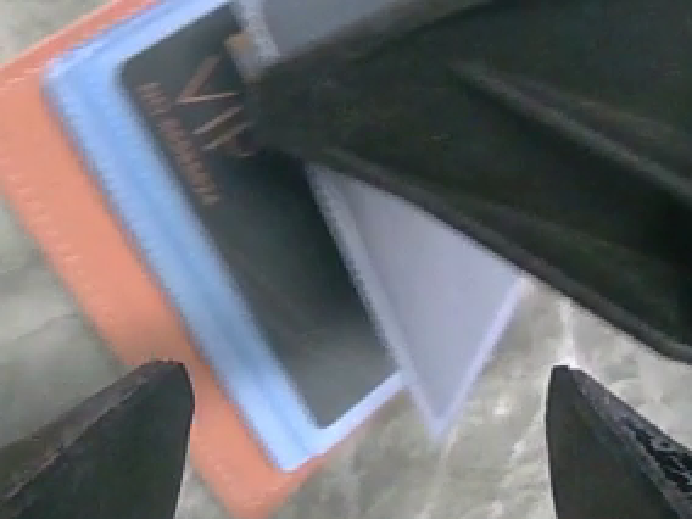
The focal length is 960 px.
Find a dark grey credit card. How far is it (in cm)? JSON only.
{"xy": [249, 193], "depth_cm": 19.0}
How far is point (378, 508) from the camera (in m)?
0.23
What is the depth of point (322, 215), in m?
0.20
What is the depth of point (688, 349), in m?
0.13
